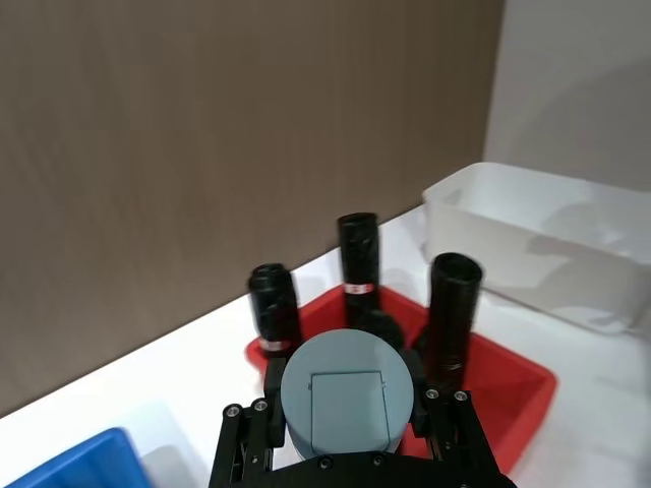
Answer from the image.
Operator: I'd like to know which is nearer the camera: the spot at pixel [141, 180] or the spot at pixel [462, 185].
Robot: the spot at pixel [141, 180]
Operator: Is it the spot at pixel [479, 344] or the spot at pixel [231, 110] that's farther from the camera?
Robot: the spot at pixel [231, 110]
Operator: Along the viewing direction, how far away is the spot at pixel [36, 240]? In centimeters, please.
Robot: 39.4 centimeters
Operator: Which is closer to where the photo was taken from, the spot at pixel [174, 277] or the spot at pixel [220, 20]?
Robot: the spot at pixel [220, 20]
